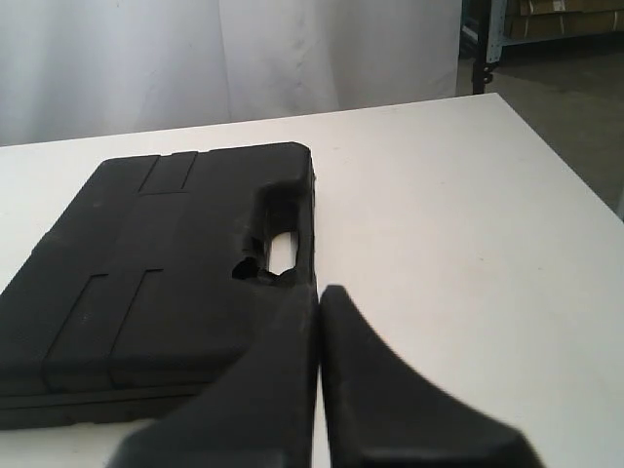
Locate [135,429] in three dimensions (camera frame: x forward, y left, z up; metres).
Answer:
(0.300, 0.109, -0.133)

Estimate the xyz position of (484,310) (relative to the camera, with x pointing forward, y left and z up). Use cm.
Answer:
(35.2, -12.6, -7.0)

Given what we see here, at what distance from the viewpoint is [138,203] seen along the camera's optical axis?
0.411m

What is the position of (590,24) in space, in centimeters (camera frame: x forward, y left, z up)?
(244.1, -140.7, 95.3)

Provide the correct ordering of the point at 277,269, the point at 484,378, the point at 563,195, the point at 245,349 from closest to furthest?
the point at 245,349
the point at 484,378
the point at 277,269
the point at 563,195

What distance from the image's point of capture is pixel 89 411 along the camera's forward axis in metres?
0.292

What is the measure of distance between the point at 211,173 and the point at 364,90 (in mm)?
472

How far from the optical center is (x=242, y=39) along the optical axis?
0.766 metres

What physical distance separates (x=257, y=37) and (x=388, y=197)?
416 millimetres

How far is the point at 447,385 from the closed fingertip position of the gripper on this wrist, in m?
0.215

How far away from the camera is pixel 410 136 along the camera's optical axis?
0.589 m

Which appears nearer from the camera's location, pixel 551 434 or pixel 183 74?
pixel 551 434

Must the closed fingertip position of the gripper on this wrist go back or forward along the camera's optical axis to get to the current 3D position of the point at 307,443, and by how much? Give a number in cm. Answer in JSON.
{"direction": "back", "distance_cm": 6.2}

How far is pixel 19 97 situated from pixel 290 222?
1.979ft

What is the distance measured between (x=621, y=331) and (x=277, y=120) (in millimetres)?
477

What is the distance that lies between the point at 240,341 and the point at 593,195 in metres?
0.364

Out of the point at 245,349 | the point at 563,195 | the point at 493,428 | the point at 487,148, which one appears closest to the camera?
the point at 493,428

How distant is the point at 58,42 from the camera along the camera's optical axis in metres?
0.753

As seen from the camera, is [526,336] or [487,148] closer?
[526,336]

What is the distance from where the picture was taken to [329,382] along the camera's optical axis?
8.1 cm

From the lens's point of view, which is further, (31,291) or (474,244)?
(474,244)

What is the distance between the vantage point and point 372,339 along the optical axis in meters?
0.089

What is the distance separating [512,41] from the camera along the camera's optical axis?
8.054ft

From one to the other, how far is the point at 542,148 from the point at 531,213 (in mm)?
130

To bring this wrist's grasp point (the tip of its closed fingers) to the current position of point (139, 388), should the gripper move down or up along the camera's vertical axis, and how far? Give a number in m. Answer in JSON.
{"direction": "down", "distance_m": 0.066}

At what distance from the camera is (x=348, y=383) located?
0.073 metres

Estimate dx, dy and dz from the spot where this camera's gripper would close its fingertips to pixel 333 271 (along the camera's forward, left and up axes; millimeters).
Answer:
(281, -18, -14)
